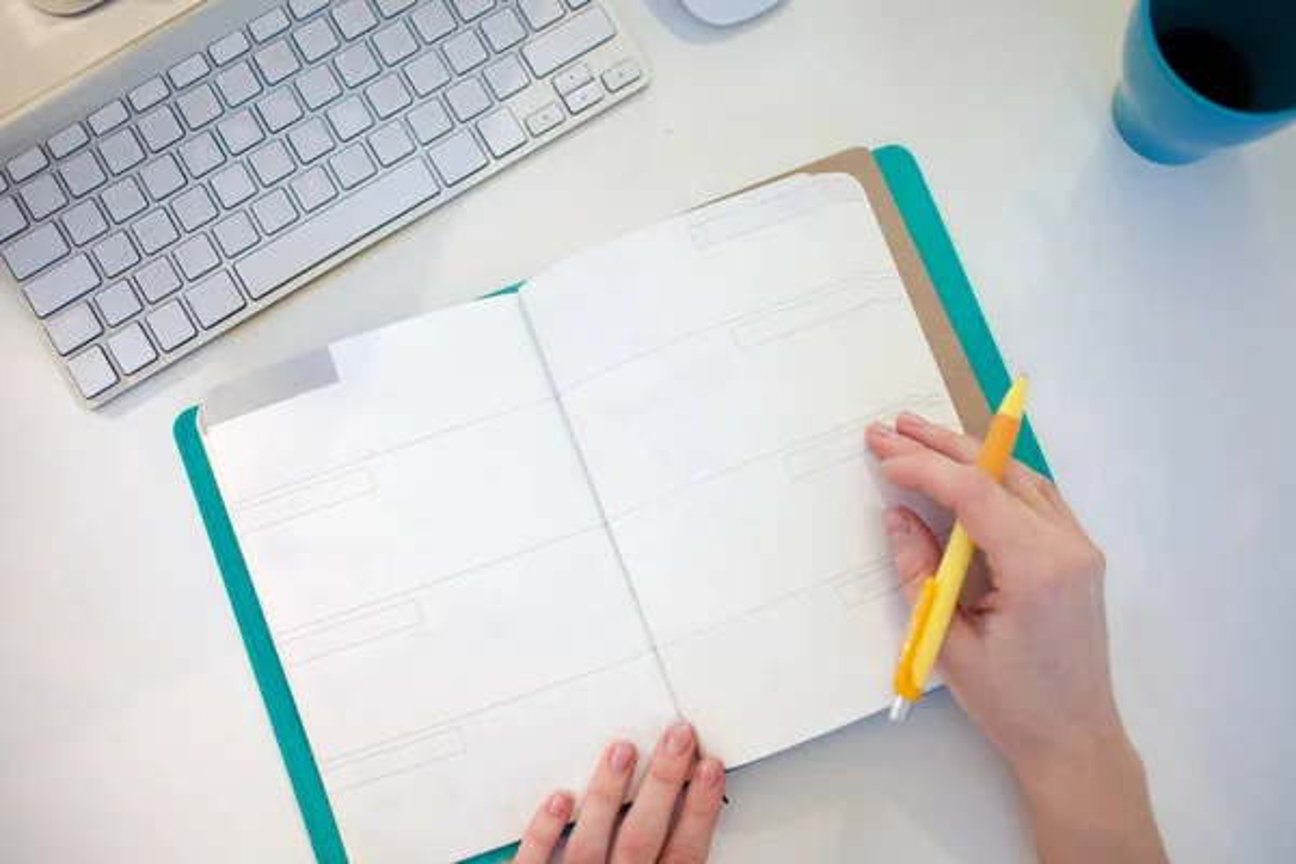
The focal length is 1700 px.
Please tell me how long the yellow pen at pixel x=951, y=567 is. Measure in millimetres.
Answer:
140 millimetres
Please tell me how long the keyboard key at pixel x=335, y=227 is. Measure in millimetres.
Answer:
91 millimetres
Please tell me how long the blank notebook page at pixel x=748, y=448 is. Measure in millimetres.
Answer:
220 millimetres
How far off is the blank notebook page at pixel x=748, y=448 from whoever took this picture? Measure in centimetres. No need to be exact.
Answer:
68 centimetres
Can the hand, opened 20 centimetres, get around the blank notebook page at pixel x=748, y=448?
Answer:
yes
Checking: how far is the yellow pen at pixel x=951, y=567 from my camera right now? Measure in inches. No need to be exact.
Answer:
26 inches
